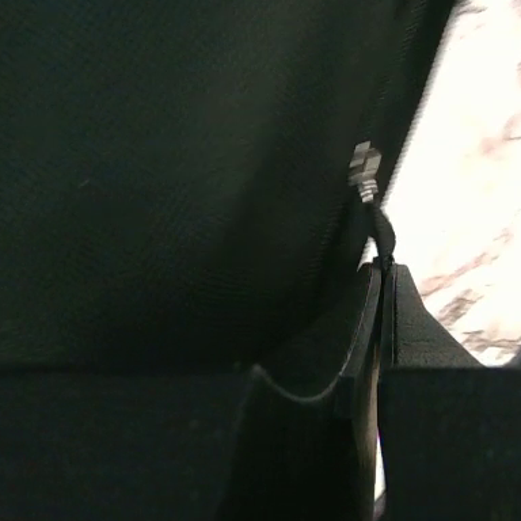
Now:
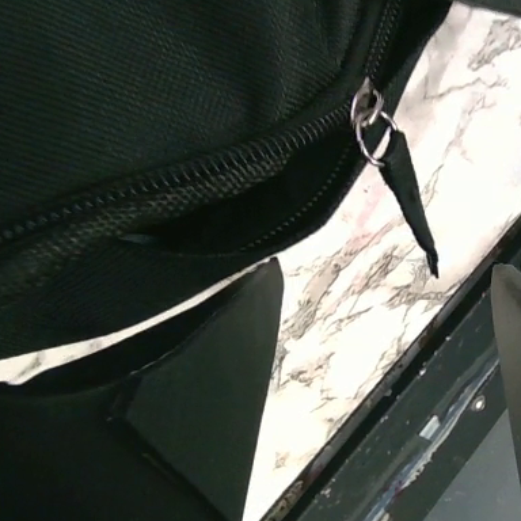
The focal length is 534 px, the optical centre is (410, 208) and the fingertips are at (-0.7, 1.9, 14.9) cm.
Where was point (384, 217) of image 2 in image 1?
[459, 261]
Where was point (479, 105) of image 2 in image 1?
out of view
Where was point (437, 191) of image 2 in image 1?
[514, 235]
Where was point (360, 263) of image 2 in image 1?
[431, 306]
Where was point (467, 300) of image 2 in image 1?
out of view
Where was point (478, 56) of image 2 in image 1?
out of view
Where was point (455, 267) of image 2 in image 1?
out of view
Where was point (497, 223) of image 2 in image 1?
out of view
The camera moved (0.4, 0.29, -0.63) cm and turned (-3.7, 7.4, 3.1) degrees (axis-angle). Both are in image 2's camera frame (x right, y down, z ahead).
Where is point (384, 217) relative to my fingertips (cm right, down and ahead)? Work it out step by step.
In image 1: (459, 261)
Lens distortion: small
Corrected for the turn = (459, 261) rotated by (3.7, -7.4, -3.1) degrees = (392, 225)
Disparity in x = 392 - 384 = 8 px, too small to triangulate
Depth by eye ≈ 26.4 cm
Right of the camera = (x - centre x) × depth / focal length = (384 - 410) × 26.4 / 534 = -1.3 cm
Down from the camera = (y - centre y) × depth / focal length = (217 - 208) × 26.4 / 534 = 0.4 cm
Offset = (right, down, depth) - fingertips = (-1.3, 0.4, 26.4) - (-0.7, 1.9, 14.9) = (-0.6, -1.5, 11.5) cm
Is that point where the fingertips would close? no
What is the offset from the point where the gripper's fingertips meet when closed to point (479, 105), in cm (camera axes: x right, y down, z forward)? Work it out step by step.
In image 1: out of view, so can't triangulate
Depth by eye ≈ 28.2 cm
Right of the camera = (x - centre x) × depth / focal length = (479 - 410) × 28.2 / 534 = 3.6 cm
Down from the camera = (y - centre y) × depth / focal length = (105 - 208) × 28.2 / 534 = -5.4 cm
Offset = (right, down, depth) - fingertips = (3.6, -5.4, 28.2) - (-0.7, 1.9, 14.9) = (4.3, -7.3, 13.3) cm
Is that point where the fingertips would close? no
